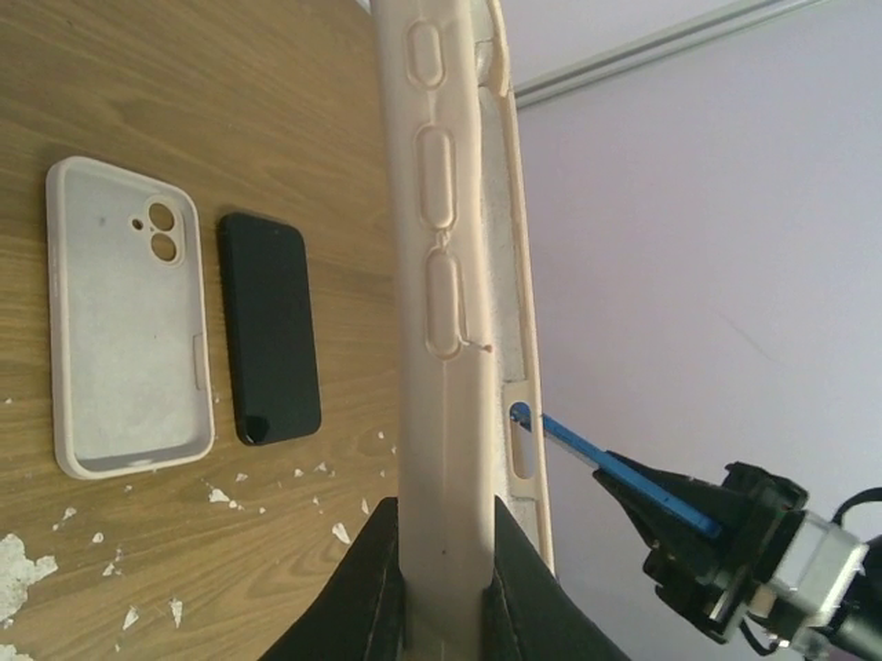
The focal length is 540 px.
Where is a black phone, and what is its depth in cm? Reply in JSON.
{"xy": [268, 310], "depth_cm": 35.0}
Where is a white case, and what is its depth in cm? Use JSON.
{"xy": [127, 309], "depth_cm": 26.8}
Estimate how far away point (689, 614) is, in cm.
31.4
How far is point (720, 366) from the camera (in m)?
0.703
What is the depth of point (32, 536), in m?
0.219
